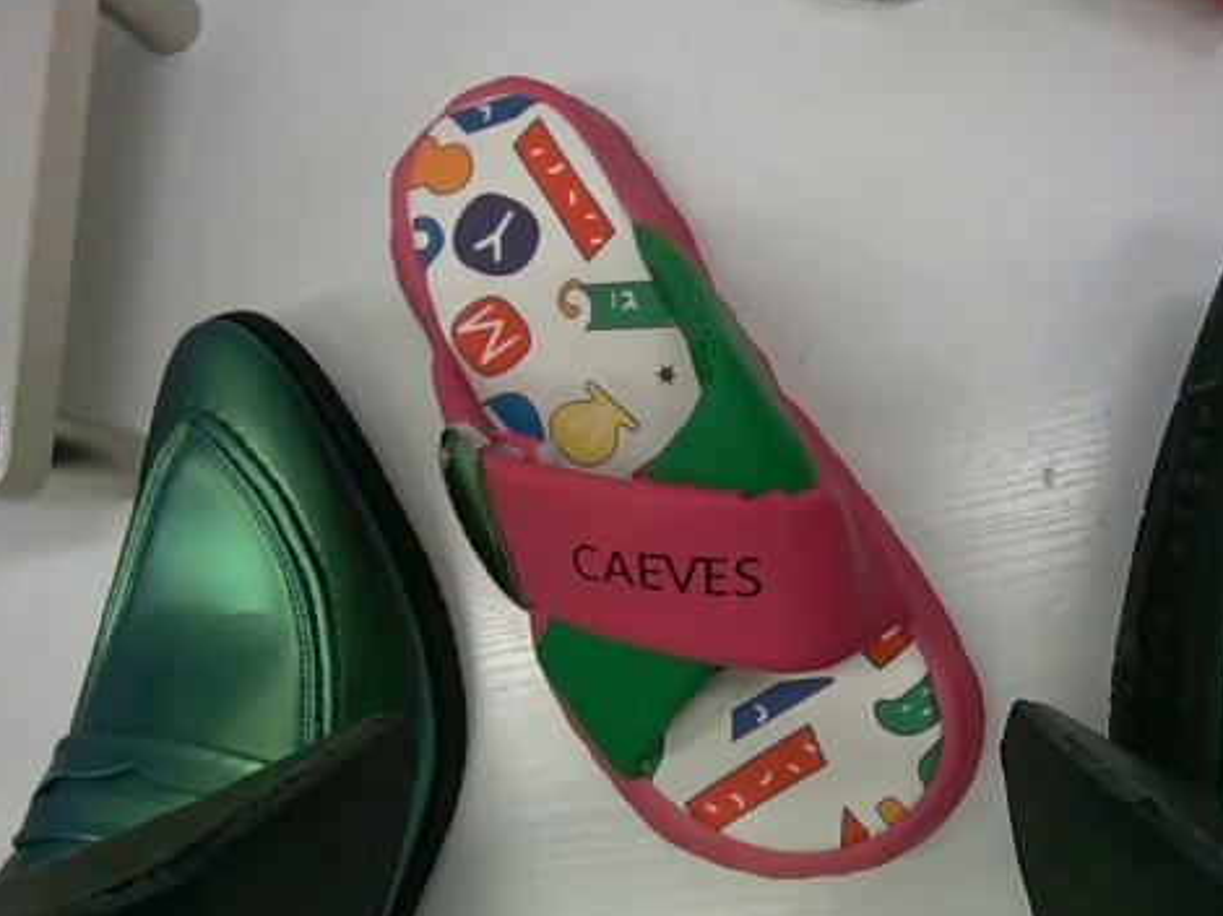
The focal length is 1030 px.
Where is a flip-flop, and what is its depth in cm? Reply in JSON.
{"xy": [750, 651], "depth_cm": 23.6}
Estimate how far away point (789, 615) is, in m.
0.23
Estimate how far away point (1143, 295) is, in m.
0.30
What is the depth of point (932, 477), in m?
0.31
